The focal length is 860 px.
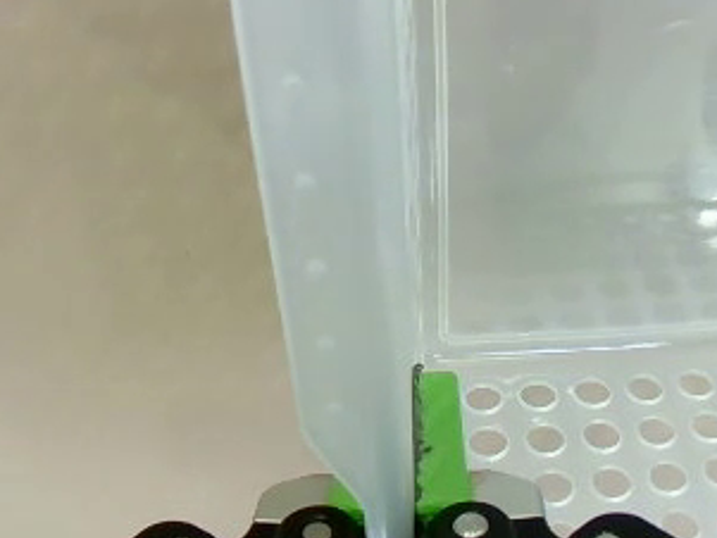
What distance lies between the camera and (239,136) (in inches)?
7.09

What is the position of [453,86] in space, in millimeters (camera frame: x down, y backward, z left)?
(-36, -170, -19)

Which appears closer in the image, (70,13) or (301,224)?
(301,224)

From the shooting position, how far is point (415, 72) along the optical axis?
16.8 cm

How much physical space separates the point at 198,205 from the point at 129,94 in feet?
0.100

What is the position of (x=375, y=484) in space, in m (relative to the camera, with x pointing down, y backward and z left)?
(0.027, -0.104, -0.002)

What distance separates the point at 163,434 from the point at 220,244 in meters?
0.073

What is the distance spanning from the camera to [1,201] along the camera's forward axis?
19.6cm

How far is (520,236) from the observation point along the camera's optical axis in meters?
0.193

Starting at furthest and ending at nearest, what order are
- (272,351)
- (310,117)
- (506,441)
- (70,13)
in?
(272,351), (506,441), (70,13), (310,117)

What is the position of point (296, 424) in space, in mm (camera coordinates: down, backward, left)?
(43, -234, 17)

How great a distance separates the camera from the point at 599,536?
0.100 meters

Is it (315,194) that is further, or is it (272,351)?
(272,351)

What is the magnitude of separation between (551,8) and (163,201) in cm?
9.5

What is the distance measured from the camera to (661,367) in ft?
0.659

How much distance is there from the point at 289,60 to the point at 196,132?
0.348 ft

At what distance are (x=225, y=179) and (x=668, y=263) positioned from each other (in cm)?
10.5

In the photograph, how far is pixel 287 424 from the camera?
0.234 meters

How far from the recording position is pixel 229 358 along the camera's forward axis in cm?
22.0

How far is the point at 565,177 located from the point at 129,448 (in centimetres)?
14.9

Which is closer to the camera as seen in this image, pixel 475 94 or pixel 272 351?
pixel 475 94

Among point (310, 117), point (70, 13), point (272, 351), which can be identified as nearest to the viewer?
point (310, 117)

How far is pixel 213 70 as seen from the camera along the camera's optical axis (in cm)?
17.1
